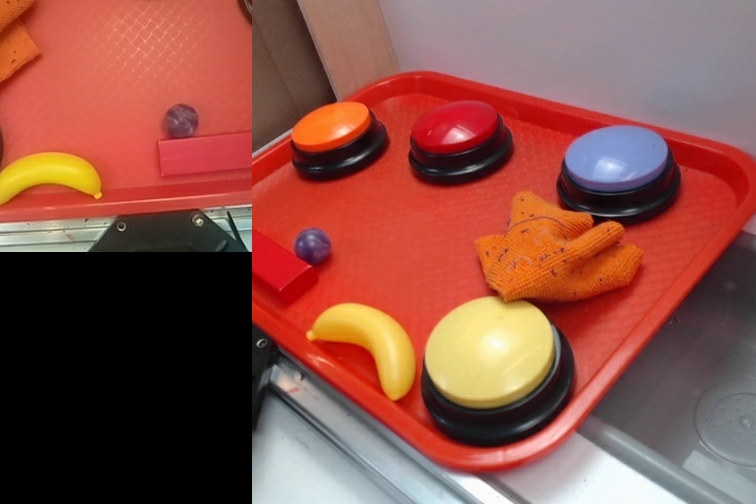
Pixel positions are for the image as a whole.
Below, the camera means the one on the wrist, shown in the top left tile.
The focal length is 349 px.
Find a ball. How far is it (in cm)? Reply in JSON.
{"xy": [183, 119], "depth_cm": 26.8}
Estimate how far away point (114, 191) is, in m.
0.284
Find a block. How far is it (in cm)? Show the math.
Position in the image: (216, 153)
Endpoints: (215, 135), (219, 171)
Span in the image = sqrt((219 - 215)^2 + (171 - 135)^2) = 36 px
Physical span ≈ 2.9 cm
Distance from the camera = focal length * physical span / span in the image = 349 * 2.9 / 36 = 28.1 cm
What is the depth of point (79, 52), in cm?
28.9
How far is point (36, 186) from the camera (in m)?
0.281
